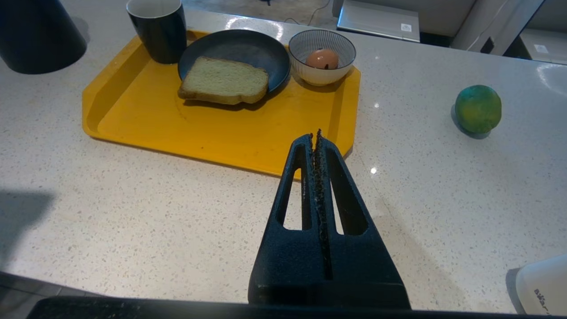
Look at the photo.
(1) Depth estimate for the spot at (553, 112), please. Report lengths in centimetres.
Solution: 50.8 cm
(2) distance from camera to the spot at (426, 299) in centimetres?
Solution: 32.1 cm
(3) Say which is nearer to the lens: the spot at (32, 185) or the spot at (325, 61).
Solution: the spot at (32, 185)
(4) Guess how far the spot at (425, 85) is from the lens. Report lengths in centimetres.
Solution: 53.3 cm
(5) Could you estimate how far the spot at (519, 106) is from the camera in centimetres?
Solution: 51.3 cm
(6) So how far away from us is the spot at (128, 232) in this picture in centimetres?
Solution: 35.2 cm
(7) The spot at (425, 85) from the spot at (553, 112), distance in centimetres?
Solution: 23.0 cm
